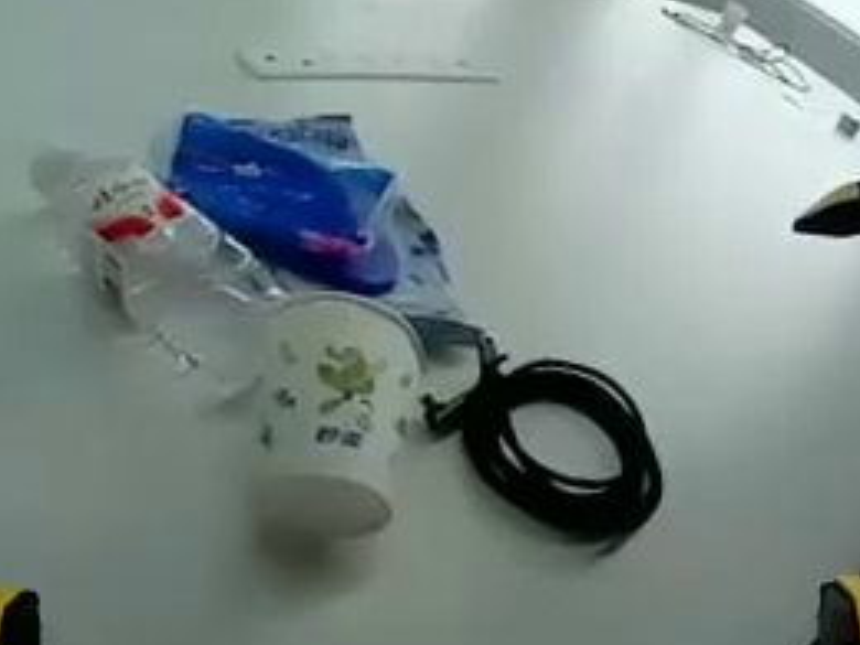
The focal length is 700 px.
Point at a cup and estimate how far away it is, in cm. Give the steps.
Location: (339, 355)
Endpoints: (320, 538), (351, 299)
Apparent size = √((351 − 320)² + (538 − 299)²) = 241 px
Actual size ≈ 9.5 cm
Depth = focal length × actual size / apparent size = 700 × 9.5 / 241 = 27.6 cm
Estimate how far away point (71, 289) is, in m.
0.320
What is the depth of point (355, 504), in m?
0.242
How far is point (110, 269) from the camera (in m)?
0.300
